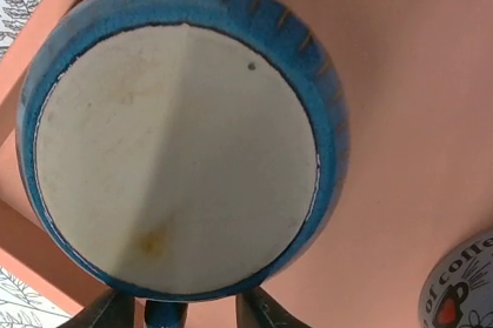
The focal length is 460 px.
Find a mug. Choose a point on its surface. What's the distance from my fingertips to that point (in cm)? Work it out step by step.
Where the fingertips would meet: pixel (181, 294), depth ≈ 14.9 cm
Mug: pixel (184, 116), depth ≈ 9.4 cm
Ahead = object depth - fingertip depth = 9.4 - 14.9 = -5.5 cm
Right of the fingertips ≈ 0.1 cm
Down from the fingertips ≈ -4.3 cm
Straight-line distance = √(ahead² + right² + down²) = √((-5.5)² + 0.1² + (-4.3)²) = 7.0 cm
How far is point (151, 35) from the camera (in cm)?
8.7
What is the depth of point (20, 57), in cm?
13.6
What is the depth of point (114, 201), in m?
0.104
